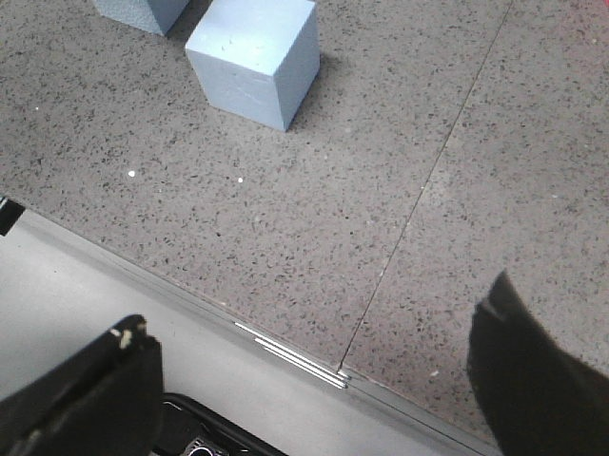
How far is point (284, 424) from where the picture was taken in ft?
3.48

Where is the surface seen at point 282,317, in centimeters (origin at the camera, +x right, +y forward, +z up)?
(-1.1, 27.0, -5.8)

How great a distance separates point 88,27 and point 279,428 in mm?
940

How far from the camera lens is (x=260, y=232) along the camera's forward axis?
0.955 ft

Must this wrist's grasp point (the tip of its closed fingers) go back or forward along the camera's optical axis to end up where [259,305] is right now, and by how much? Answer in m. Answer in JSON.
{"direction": "forward", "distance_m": 0.157}

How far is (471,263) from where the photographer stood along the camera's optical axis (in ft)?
0.90

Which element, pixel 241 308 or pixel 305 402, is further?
pixel 305 402

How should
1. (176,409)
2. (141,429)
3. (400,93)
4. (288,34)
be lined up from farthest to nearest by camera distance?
(176,409) → (400,93) → (288,34) → (141,429)

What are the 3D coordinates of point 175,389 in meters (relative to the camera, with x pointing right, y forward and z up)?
(-0.296, 1.110, -0.405)

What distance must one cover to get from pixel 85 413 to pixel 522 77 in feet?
1.09

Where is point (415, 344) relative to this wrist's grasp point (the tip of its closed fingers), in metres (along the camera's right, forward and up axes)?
(0.060, 0.143, -0.039)

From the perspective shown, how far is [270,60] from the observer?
267mm

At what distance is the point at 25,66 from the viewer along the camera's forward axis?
1.163 feet

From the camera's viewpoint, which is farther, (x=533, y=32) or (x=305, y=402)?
(x=305, y=402)

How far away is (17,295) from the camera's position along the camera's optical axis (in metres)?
1.21

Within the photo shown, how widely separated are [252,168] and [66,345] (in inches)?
42.16

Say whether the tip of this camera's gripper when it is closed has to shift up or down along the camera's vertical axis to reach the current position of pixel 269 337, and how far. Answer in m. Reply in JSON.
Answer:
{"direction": "down", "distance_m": 0.038}

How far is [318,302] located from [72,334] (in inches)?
43.13

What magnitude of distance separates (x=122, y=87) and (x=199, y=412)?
878 millimetres

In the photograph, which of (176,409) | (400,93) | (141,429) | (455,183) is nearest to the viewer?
(141,429)

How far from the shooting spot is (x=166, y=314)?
1.18 meters

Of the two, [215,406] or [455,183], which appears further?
[215,406]

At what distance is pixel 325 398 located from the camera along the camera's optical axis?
1072 mm

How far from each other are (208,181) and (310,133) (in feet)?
0.25

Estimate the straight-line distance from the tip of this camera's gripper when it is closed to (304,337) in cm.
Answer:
15.3

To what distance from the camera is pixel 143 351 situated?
0.347 feet

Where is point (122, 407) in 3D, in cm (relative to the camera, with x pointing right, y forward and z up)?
(-3.7, 9.6, -3.9)
